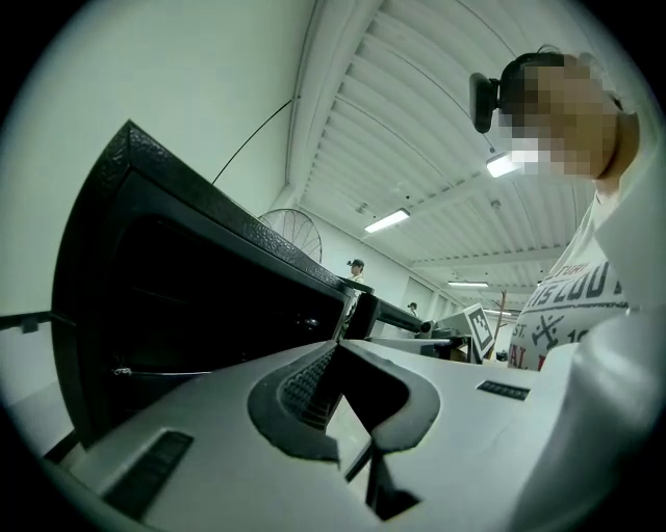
Could you estimate how far the spot at pixel 336,157 is from the camera?
a. 10.4 feet
b. 6.8 feet

b. 6.8 feet

What's the distance to the spot at pixel 379,161 from the camera position?
a. 1.8 feet
b. 3.3 feet
c. 6.0 feet

c. 6.0 feet

Which sits closer to the camera, the spot at pixel 369,168 or the spot at pixel 424,154, in this frame?
a. the spot at pixel 424,154
b. the spot at pixel 369,168

a. the spot at pixel 424,154

From the camera, how far is the spot at pixel 463,212?
a. 1.8 feet
b. 3.4 feet
c. 6.2 feet

c. 6.2 feet

Give the 3D distance separating the spot at pixel 297,149 and the spot at pixel 369,168.
a. 3.4 feet
b. 9.1 feet
c. 2.1 feet
d. 5.6 feet

a. 3.4 feet

Tell me the distance from the camera to the spot at pixel 387,150.
a. 2.4 feet
b. 5.3 feet
c. 11.6 feet

b. 5.3 feet

